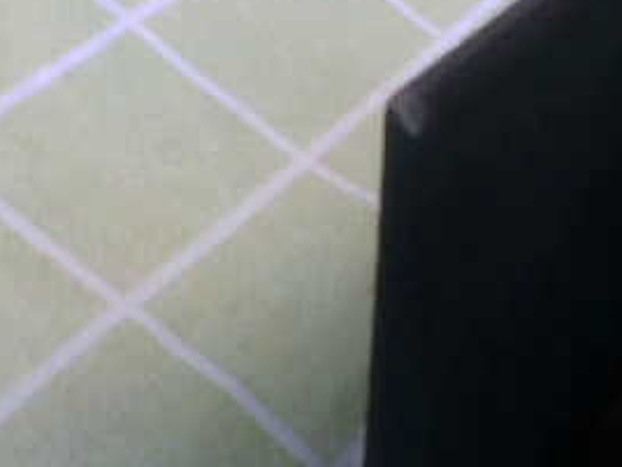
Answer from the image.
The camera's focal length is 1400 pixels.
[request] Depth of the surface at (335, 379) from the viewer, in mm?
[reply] ~208 millimeters.
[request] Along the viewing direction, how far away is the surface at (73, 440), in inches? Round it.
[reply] ~7 inches.
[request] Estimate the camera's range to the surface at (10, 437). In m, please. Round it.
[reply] ~0.18 meters.
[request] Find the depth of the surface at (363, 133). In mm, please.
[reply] ~244 millimeters.
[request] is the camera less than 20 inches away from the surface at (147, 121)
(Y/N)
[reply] Y.
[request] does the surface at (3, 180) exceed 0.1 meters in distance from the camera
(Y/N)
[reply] Y.
